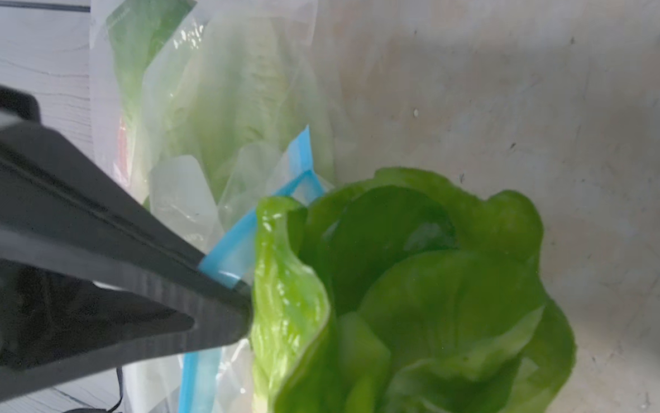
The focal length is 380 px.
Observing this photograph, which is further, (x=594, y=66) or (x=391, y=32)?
(x=391, y=32)

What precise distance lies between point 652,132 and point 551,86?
1.48 inches

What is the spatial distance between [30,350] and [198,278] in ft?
0.163

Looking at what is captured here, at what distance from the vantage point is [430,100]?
18.4 cm

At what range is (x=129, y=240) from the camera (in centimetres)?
10.1

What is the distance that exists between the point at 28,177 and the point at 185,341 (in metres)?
0.053

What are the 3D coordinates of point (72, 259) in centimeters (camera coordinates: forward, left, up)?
(9.6, 6.1, -1.3)

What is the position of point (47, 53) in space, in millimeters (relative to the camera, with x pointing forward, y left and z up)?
(493, 318, 157)

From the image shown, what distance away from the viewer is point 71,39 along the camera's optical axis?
0.494 meters

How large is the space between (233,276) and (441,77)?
129 millimetres

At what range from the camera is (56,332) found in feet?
0.366

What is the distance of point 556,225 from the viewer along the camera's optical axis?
0.132 m

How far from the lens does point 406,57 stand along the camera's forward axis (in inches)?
7.78

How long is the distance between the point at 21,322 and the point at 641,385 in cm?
18.6

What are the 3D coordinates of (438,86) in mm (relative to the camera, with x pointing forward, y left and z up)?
(181, -52, 51)

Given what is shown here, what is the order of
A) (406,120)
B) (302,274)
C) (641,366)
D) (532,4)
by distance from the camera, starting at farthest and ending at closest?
(406,120) > (532,4) > (641,366) > (302,274)

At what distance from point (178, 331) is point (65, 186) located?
0.044 meters

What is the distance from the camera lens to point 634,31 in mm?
120

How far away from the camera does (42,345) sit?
0.359 ft

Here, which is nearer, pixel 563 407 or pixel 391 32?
pixel 563 407

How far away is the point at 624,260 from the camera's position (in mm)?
114

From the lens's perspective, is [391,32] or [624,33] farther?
[391,32]

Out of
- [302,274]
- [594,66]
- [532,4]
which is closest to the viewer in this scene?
[302,274]
